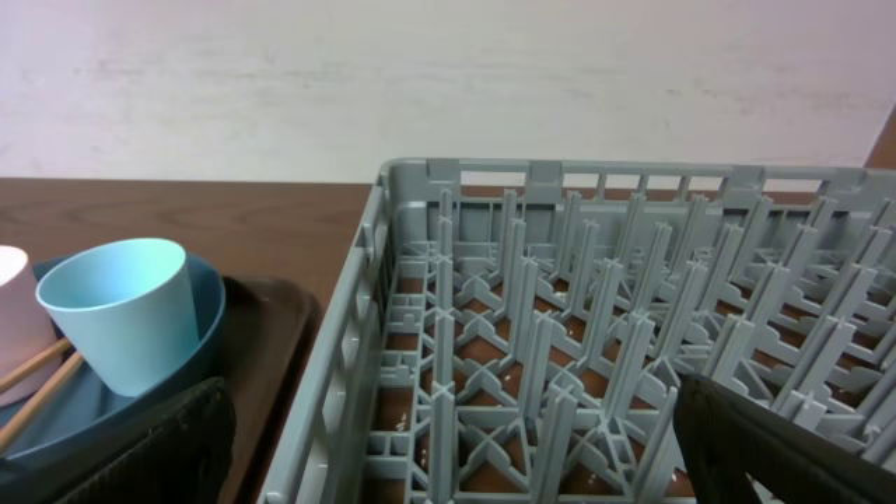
How far does the camera sit from the pink cup seen at (x=25, y=326)? (Unit: cm) Just the number.
27.5
What's the lateral misalignment of the pink cup seen at (x=25, y=326) relative to the jaws? (Unit: cm) Just the number. Count right as positive.
-25.6
